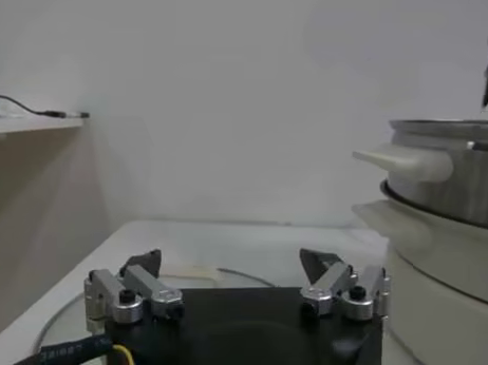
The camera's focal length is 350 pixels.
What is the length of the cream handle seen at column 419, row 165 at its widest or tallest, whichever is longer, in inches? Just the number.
3
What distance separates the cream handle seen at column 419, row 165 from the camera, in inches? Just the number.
10
